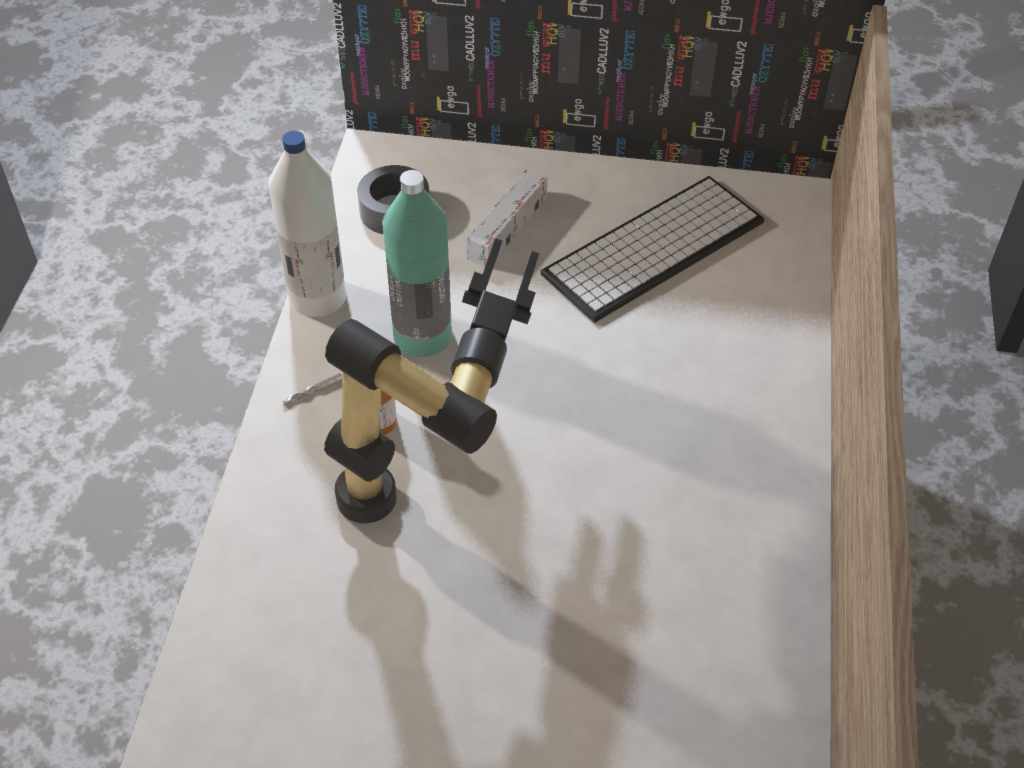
The z-distance from the camera to the box at (507, 216) is 2.1 meters.
From the spot at (765, 537) to the bottle at (307, 230) it is 0.8 meters.
The 3D distance between the box at (507, 216) and the spot at (290, 396) comes to 0.5 meters.
